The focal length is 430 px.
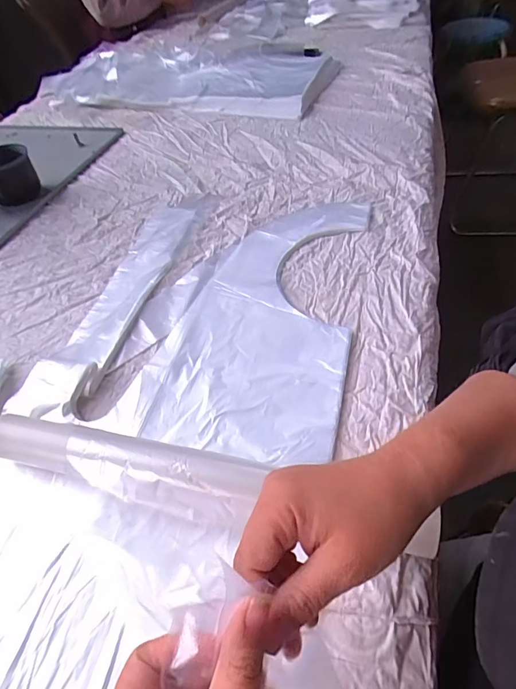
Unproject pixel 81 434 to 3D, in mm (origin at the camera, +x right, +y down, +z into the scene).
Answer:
(-150, 77, 366)

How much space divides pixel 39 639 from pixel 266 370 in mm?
271

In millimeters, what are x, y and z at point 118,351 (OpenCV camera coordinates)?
(-154, 7, 477)

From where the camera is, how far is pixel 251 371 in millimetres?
431

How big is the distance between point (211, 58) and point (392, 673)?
3.862 ft

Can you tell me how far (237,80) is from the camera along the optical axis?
0.95 m

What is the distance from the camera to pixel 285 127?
2.677 ft

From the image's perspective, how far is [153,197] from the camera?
698 mm

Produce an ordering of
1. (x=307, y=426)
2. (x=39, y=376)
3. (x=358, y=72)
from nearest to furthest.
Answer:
(x=307, y=426) → (x=39, y=376) → (x=358, y=72)

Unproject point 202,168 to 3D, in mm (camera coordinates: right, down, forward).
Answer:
(-96, -303, 741)

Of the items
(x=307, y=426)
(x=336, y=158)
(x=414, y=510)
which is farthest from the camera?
(x=336, y=158)

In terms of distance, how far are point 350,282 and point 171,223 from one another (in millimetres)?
275

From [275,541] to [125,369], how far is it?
299 millimetres

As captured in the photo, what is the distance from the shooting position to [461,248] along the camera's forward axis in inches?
59.24

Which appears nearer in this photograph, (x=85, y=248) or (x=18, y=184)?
(x=85, y=248)

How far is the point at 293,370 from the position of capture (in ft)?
1.40

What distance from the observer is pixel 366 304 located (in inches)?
19.05

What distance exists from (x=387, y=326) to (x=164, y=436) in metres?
0.25

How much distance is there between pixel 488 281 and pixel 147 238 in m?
1.38

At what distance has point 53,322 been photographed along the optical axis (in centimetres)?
51.9

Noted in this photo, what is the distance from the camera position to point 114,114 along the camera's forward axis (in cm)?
94.5

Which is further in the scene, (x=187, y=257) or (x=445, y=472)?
(x=187, y=257)

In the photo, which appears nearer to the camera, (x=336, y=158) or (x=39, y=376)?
(x=39, y=376)
